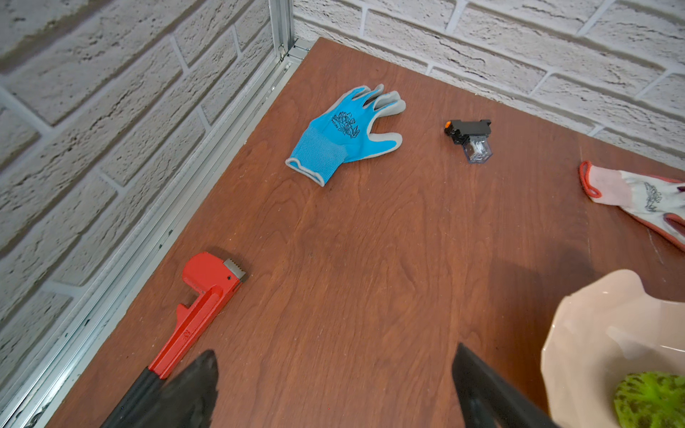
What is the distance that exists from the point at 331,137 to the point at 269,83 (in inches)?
7.76

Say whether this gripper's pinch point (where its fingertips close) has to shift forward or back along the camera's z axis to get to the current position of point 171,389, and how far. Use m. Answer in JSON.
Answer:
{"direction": "back", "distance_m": 0.023}

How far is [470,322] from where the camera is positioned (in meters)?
0.285

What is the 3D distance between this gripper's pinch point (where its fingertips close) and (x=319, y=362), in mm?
183

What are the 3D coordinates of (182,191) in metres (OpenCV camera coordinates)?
(-0.230, -0.039, 0.355)

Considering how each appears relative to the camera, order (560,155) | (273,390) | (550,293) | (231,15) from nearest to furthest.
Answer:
(273,390) → (550,293) → (231,15) → (560,155)

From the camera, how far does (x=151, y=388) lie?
0.219m

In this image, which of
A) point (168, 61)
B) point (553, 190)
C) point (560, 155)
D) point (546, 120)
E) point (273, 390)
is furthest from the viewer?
point (546, 120)

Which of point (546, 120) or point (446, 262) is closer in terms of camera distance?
point (446, 262)

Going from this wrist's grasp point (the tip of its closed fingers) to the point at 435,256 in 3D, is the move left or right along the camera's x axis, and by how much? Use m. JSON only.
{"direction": "right", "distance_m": 0.128}

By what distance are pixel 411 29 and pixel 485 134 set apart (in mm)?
223

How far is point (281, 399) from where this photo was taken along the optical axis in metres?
0.236

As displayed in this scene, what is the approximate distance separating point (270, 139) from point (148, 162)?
16.0 centimetres

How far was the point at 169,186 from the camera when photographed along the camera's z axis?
355mm

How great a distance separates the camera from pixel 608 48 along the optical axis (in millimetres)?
362

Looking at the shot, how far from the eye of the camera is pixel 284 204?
12.72 inches

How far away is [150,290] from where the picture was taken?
0.872 feet

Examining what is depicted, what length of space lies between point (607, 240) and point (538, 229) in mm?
110

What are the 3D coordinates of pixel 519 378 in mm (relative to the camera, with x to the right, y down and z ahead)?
(202, 165, 265)

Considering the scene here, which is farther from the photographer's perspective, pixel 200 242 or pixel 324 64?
pixel 324 64

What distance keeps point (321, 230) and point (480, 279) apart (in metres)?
0.213

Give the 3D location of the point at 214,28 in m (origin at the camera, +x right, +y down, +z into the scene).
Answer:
(-0.175, -0.253, 0.340)

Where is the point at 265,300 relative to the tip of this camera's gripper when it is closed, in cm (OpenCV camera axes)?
(-8.2, 3.6, 17.6)

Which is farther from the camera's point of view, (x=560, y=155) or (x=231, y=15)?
(x=560, y=155)

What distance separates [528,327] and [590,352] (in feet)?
0.207

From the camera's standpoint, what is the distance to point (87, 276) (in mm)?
288

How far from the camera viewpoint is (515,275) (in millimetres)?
318
